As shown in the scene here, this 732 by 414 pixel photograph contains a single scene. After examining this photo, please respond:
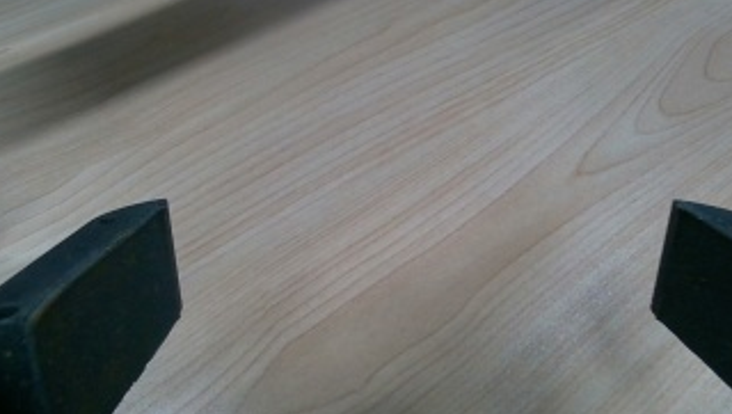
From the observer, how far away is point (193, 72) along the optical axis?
219mm

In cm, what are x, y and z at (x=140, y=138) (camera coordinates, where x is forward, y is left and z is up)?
(19.2, 8.8, 2.7)

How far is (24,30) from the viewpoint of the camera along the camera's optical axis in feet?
0.828

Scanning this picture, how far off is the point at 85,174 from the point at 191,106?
0.157ft

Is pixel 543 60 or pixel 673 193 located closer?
pixel 673 193

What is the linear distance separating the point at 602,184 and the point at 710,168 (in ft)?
0.115

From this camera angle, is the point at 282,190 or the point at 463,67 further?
the point at 463,67

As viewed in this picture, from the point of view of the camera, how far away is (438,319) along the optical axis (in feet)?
0.432

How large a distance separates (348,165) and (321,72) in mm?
60

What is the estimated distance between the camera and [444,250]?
14.6 centimetres

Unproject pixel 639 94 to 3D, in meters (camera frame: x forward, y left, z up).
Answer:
(0.183, -0.101, 0.042)

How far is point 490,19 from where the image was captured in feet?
0.746

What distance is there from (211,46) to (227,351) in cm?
15.5

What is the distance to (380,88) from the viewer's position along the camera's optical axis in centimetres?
20.0

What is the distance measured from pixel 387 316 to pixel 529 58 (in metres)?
0.131

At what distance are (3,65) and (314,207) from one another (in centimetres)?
18.6

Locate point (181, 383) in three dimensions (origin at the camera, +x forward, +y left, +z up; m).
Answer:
(0.127, 0.047, -0.045)

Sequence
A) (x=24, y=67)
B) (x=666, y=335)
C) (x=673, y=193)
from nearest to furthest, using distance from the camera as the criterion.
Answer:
1. (x=666, y=335)
2. (x=673, y=193)
3. (x=24, y=67)

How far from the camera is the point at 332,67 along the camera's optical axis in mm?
212

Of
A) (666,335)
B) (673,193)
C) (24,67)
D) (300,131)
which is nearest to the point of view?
(666,335)

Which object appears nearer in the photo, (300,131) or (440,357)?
(440,357)

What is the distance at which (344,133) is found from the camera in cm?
18.4

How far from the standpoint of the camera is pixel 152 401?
125 millimetres
